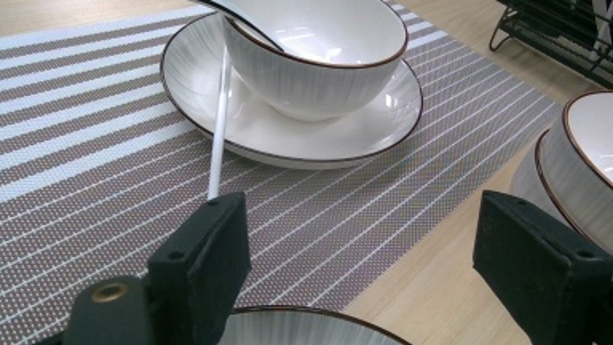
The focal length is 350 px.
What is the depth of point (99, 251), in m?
0.171
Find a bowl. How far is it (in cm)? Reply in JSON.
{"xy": [342, 37], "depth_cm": 25.4}
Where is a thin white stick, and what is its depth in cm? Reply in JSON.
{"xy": [222, 112], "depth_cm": 19.3}
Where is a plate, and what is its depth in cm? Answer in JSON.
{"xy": [283, 141], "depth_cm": 23.2}
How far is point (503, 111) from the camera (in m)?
0.325
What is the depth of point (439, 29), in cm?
40.9
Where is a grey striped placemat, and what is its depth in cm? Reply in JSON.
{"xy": [99, 155], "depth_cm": 20.5}
